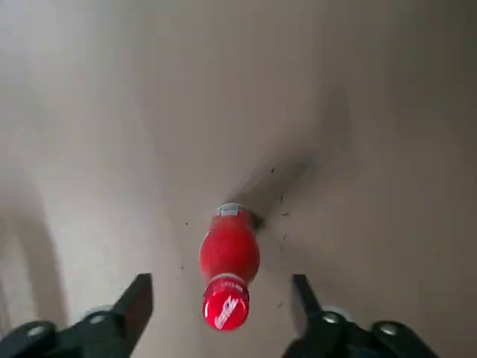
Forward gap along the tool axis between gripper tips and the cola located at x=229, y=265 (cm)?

4.7 cm

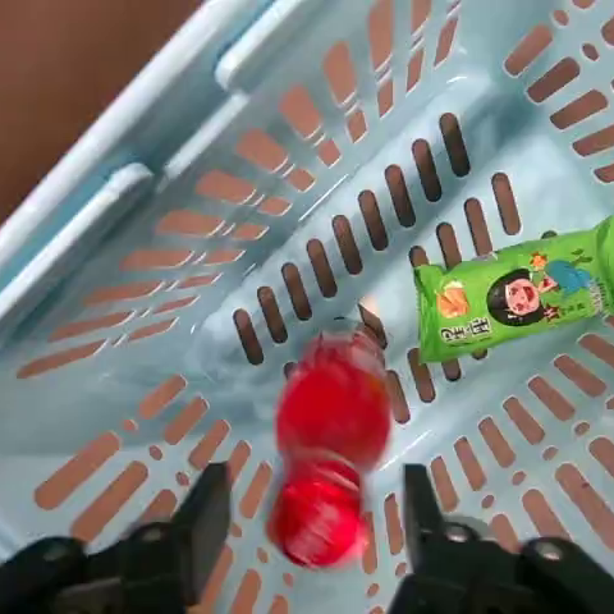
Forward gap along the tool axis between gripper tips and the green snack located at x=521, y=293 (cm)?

12.7 cm

